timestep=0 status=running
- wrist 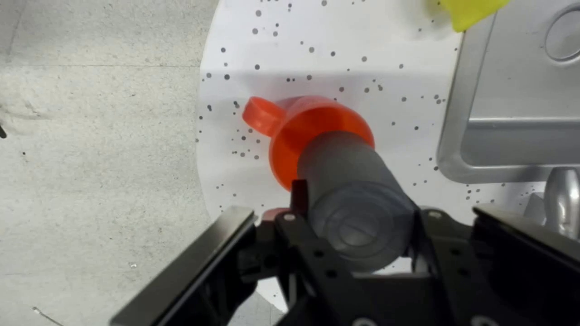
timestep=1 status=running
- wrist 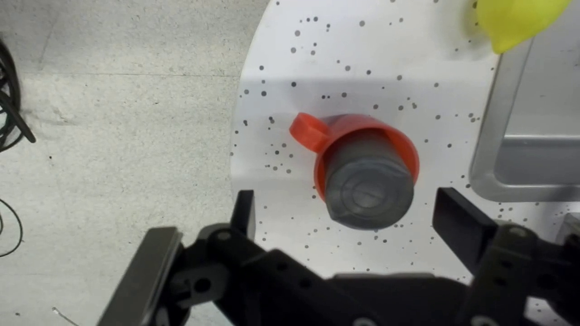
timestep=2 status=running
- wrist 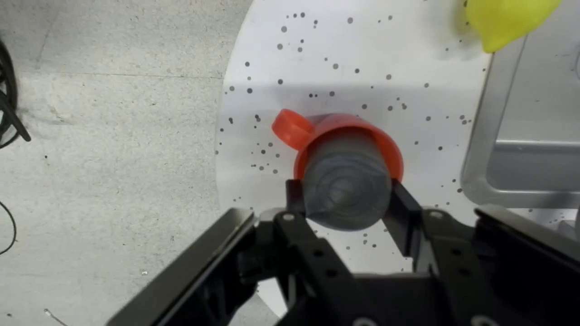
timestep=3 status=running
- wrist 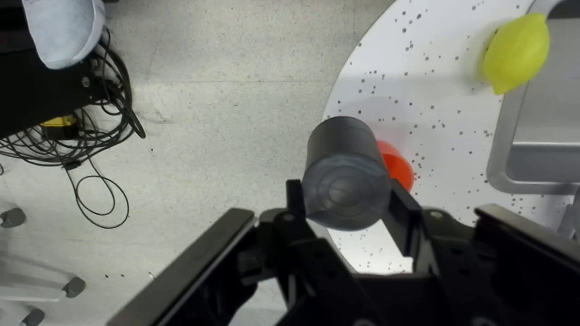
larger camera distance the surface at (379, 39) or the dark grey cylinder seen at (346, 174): surface at (379, 39)
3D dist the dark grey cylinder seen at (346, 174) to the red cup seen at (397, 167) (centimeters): 15.9
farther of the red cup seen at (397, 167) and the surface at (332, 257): red cup seen at (397, 167)
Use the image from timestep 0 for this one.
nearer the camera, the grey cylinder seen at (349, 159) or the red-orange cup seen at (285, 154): grey cylinder
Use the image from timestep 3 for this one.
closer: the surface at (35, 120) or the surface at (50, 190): surface at (35, 120)
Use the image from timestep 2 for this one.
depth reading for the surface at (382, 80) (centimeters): 19.8
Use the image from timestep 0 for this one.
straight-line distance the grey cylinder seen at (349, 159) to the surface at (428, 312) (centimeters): 7.8
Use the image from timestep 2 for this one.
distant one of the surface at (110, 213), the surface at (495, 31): surface at (110, 213)
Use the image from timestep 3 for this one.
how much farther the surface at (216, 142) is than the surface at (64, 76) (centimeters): 20.6
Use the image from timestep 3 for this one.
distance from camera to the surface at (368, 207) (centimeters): 15.2
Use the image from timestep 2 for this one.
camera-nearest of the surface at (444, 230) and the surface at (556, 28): surface at (444, 230)
